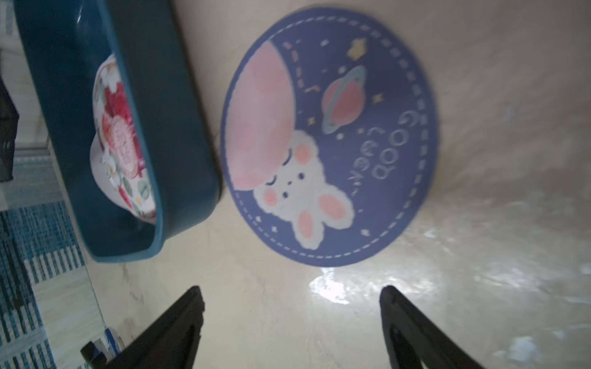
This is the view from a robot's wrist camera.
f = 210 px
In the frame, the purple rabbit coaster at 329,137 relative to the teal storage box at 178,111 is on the right.
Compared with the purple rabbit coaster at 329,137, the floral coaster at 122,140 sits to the left in the photo.
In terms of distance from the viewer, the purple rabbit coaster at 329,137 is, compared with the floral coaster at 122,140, closer.
